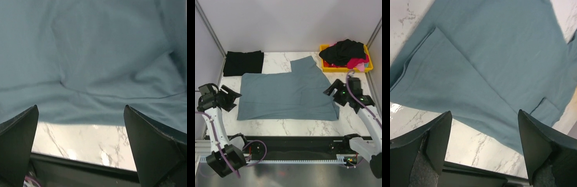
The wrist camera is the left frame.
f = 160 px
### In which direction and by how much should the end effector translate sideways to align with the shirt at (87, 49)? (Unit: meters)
0.013 m to the right.

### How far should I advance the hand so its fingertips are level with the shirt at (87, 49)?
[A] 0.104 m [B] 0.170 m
[B]

